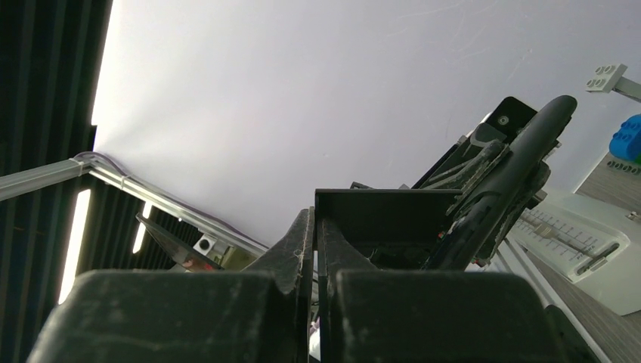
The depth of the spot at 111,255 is 125 inches.
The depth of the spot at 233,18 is 25 inches.
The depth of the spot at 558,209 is 14 inches.
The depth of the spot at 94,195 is 107 inches.
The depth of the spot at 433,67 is 23 inches.
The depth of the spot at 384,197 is 5 inches.
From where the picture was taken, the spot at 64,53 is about 77 inches away.
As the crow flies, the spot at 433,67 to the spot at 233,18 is 15 inches.
